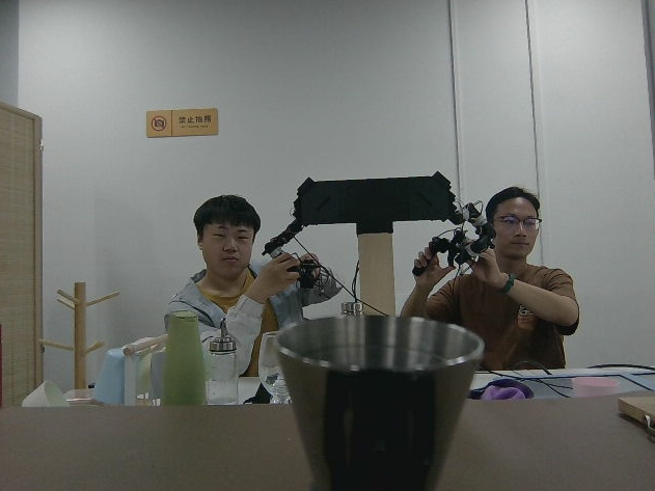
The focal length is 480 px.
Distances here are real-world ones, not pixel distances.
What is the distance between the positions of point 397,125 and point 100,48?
1766 mm

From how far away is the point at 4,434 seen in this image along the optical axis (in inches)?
23.59

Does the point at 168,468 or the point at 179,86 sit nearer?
the point at 168,468

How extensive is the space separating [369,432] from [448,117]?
2.67 m

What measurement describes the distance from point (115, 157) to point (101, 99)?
353mm

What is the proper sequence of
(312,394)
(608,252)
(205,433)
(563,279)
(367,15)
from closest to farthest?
(312,394)
(205,433)
(563,279)
(608,252)
(367,15)

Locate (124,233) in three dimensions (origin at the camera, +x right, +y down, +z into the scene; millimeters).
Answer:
(-1137, -70, 2701)

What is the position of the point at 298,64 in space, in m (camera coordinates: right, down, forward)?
(-0.164, -1.022, 2.735)

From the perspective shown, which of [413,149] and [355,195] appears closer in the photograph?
[355,195]

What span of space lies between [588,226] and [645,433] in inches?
92.07

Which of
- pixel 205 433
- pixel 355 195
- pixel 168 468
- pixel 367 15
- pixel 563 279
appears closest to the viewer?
pixel 168 468

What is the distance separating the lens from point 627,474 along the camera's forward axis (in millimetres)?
426

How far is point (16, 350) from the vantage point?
5.759ft

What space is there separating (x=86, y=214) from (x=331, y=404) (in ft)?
9.32

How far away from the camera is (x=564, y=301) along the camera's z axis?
148.6 centimetres

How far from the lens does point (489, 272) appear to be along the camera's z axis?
143.0 centimetres

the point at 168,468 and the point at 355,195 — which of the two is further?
the point at 355,195

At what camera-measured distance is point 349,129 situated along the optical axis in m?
2.70

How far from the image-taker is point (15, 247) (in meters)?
1.77

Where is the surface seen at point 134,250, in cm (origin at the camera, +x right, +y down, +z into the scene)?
(-107.5, 2.9, 269.2)

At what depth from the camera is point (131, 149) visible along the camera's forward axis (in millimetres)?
2735

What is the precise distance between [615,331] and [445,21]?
6.331ft

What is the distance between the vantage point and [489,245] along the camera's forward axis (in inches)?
53.34
